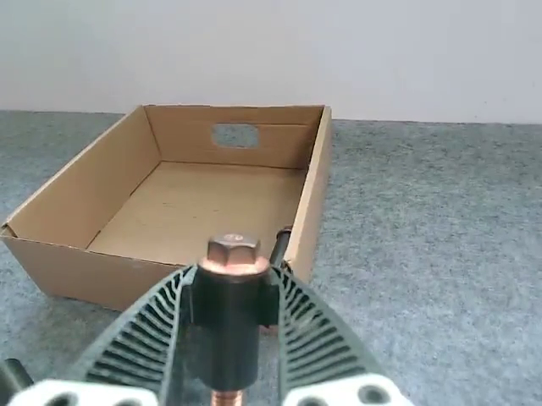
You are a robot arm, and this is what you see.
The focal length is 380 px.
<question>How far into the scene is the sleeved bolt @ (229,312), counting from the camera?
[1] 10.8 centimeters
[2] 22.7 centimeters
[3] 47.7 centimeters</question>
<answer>1</answer>
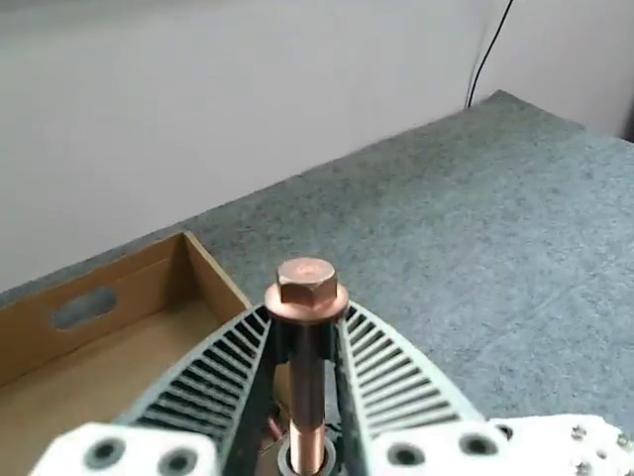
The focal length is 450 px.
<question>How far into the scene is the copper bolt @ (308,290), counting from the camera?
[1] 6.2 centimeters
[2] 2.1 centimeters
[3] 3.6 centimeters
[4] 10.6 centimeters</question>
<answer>4</answer>
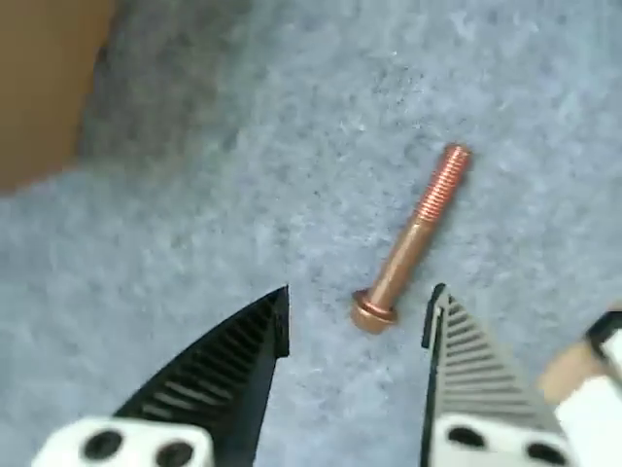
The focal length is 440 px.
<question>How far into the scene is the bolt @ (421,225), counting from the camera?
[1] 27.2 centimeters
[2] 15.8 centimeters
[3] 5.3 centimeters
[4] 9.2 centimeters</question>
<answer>2</answer>
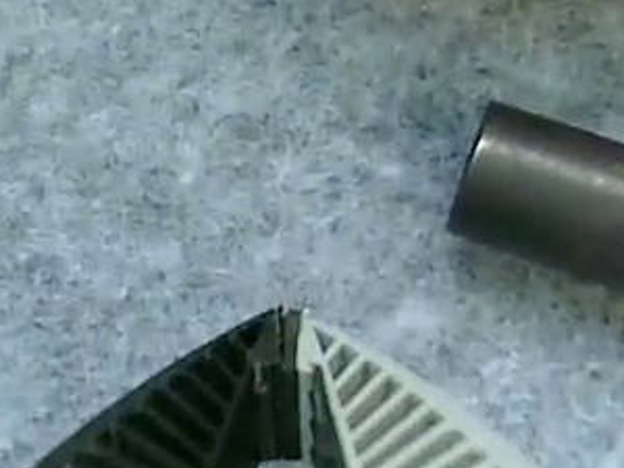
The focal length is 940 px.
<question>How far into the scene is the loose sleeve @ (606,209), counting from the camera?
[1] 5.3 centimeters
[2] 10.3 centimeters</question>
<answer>2</answer>
